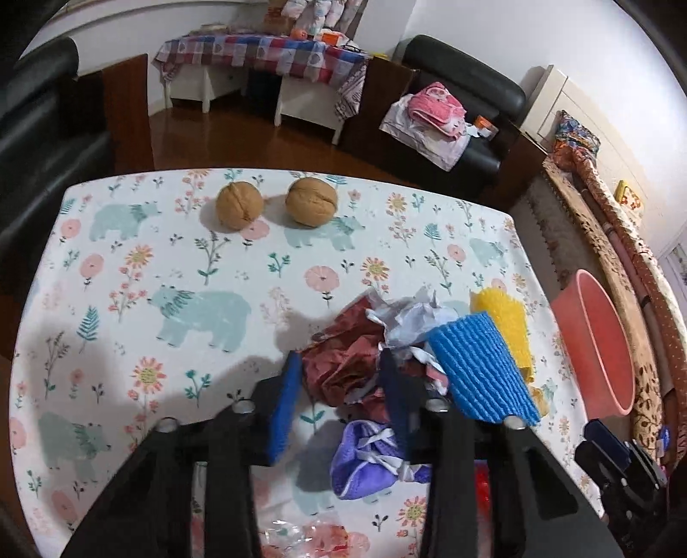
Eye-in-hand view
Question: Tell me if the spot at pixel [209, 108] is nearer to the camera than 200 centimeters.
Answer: Yes

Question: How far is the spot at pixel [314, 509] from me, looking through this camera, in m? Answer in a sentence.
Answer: The distance between the lens and the spot at pixel [314, 509] is 0.100 meters.

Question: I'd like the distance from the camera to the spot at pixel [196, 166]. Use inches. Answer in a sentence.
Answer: Along the camera's viewing axis, the spot at pixel [196, 166] is 37.0 inches out.

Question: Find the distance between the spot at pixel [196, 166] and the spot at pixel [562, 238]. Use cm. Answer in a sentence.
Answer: A straight line from the spot at pixel [196, 166] to the spot at pixel [562, 238] would be 150.9 centimeters long.

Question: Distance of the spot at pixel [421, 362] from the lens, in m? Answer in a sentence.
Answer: Seen from the camera, the spot at pixel [421, 362] lies at a depth of 0.121 meters.

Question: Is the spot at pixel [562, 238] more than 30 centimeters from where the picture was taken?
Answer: Yes

